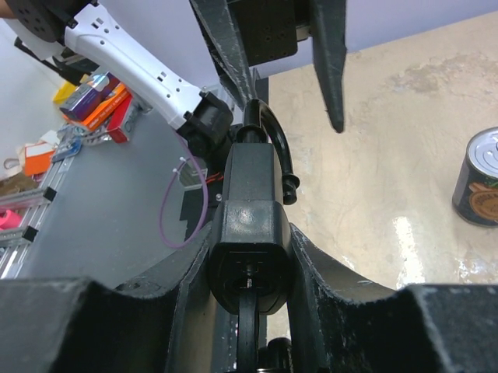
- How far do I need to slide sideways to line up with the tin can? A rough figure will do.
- Right by 243 mm
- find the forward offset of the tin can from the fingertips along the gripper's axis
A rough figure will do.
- 140 mm
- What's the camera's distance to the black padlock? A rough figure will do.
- 97 mm
